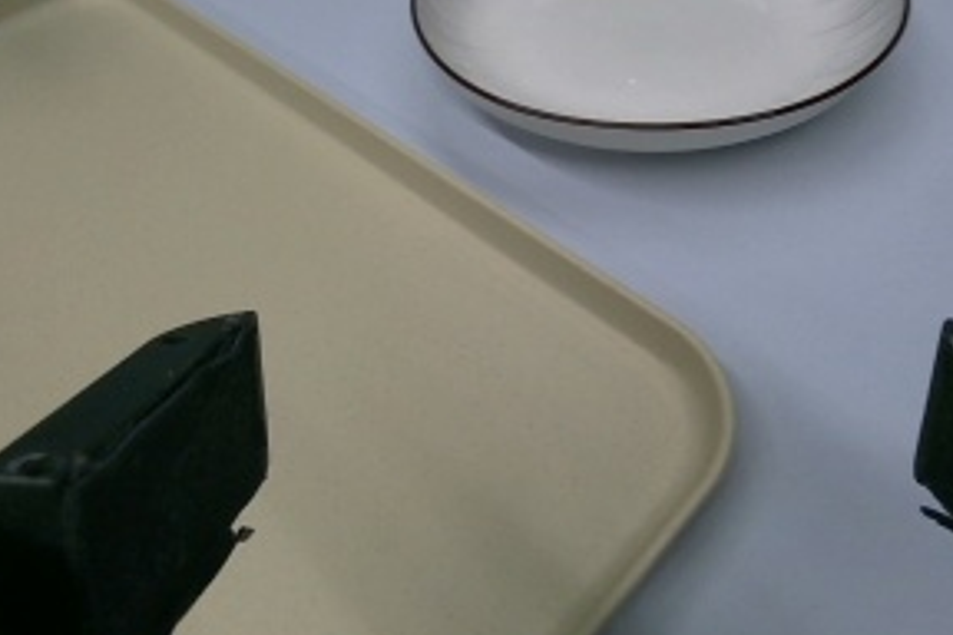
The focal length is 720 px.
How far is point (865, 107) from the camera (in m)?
0.261
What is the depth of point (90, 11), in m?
0.339
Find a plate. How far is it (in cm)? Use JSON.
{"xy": [643, 18], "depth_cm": 30.0}
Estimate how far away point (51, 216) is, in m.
0.255
